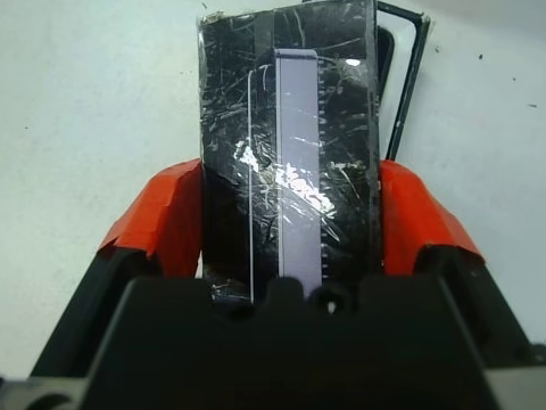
Of the point at (52, 222) and the point at (207, 186), the one in front from the camera's view is the point at (207, 186).
A string stretched from the point at (105, 279) to the point at (52, 222) would measure 9.8 centimeters.
The range from the camera to the point at (110, 115) is 15.7 centimeters.
